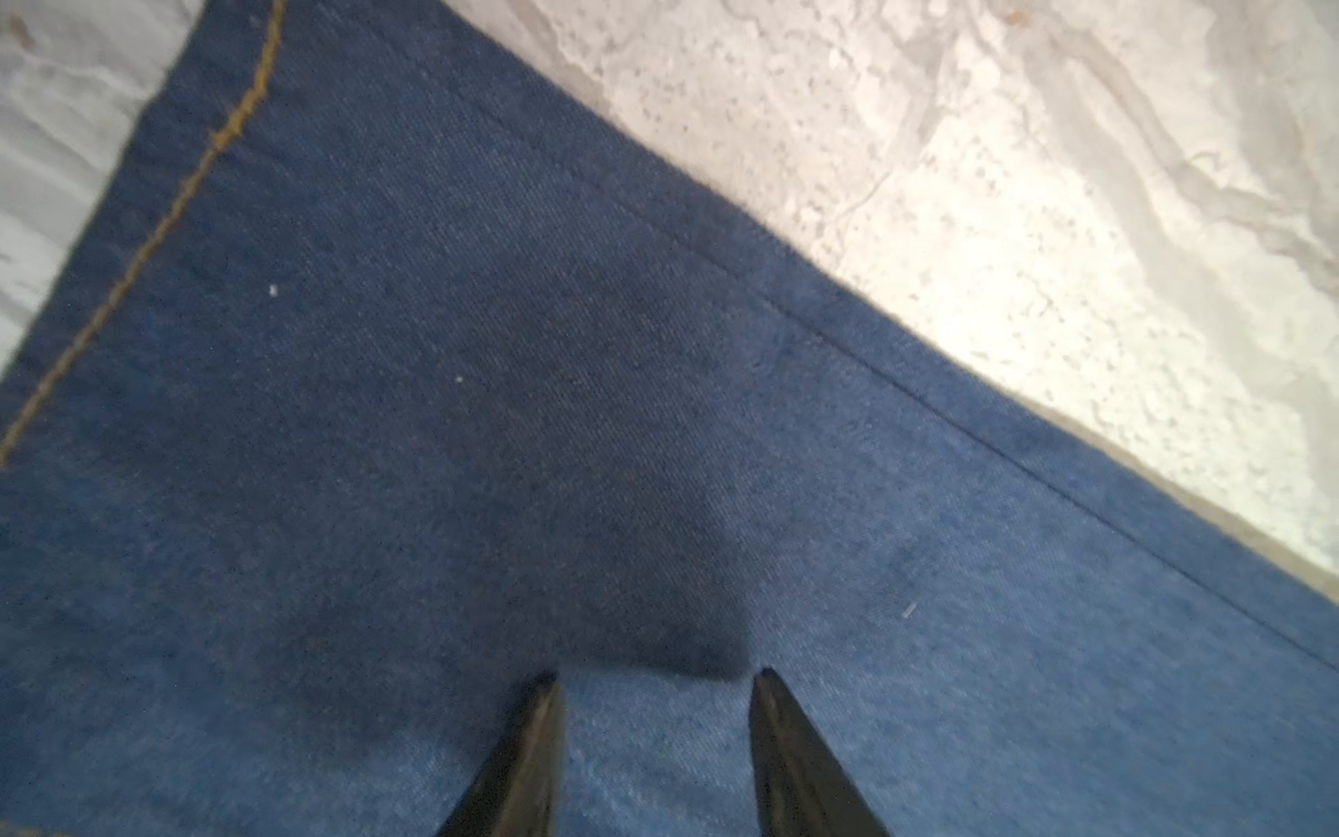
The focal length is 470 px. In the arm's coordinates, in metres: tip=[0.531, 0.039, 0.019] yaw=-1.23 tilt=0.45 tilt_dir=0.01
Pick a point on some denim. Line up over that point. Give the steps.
Denim: at (551, 434)
Spot straight below the gripper: (646, 686)
Error right in the picture ≈ -0.019 m
Error up in the picture ≈ 0.050 m
Picture right, in the arm's axes = (cos(yaw), sin(yaw)) = (cos(-1.23), sin(-1.23)) = (0.334, -0.942)
Picture up, in the arm's axes = (-sin(yaw), cos(yaw)) = (0.942, 0.334)
Move = error right × picture right + error up × picture up = -0.019 × (0.334, -0.942) + 0.050 × (0.942, 0.334) = (0.041, 0.035) m
Goal = tip + move = (0.531, 0.039) + (0.041, 0.035) = (0.572, 0.074) m
Distance to move = √(0.041² + 0.035²) = 0.054 m
Lined up already (within 0.02 m)? 0.054 ≥ 0.02, so no
